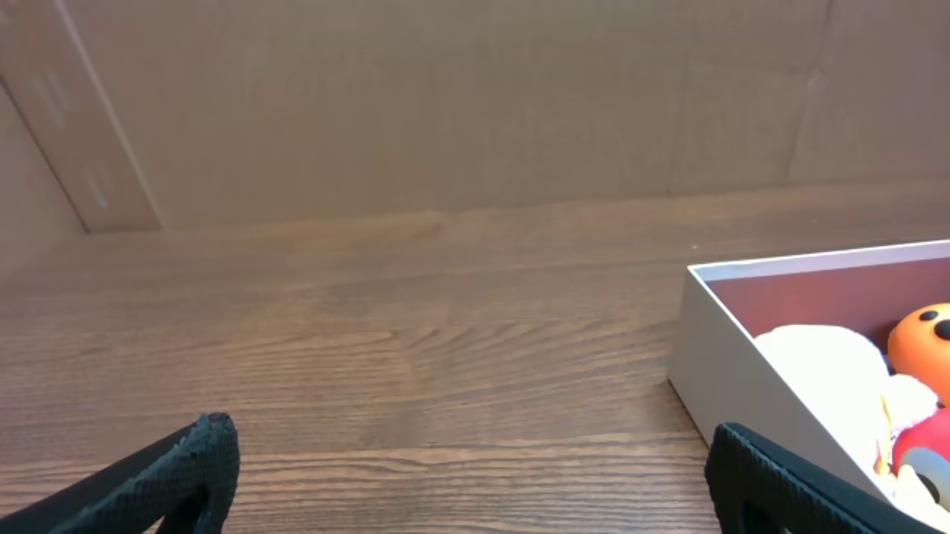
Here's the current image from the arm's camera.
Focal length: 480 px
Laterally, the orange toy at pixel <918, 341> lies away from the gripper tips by 25.9 centimetres to the right.
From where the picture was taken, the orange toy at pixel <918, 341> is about 28.0 centimetres away.
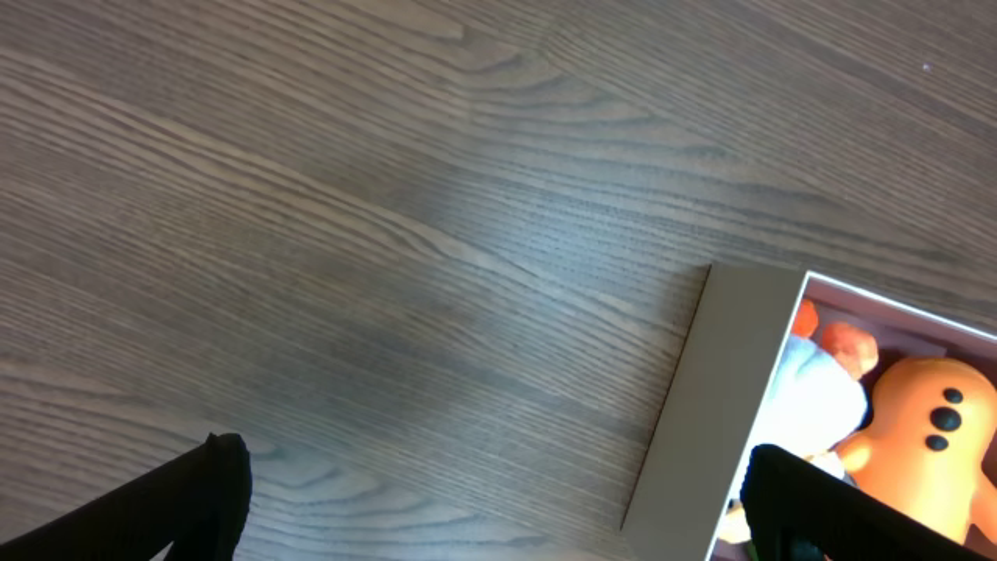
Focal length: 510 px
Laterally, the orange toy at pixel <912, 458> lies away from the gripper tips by 24.7 centimetres to the right.
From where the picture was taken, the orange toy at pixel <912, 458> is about 30.0 centimetres away.
